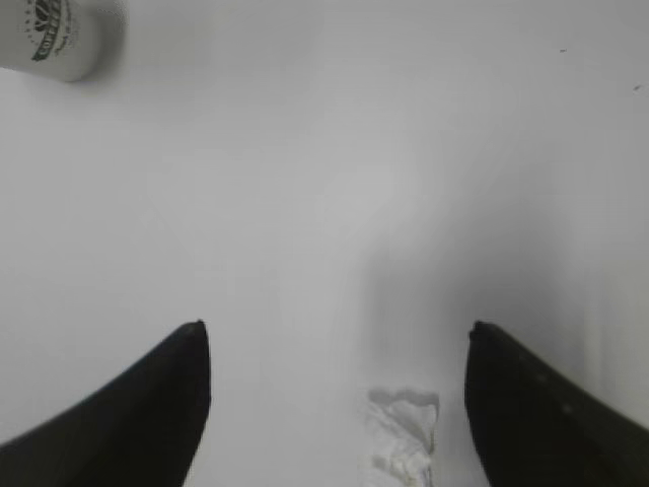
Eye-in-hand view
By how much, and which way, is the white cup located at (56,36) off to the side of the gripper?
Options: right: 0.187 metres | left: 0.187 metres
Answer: left: 0.187 metres
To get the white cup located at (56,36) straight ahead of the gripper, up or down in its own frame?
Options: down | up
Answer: up
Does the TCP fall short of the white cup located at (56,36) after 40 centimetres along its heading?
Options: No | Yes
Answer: No
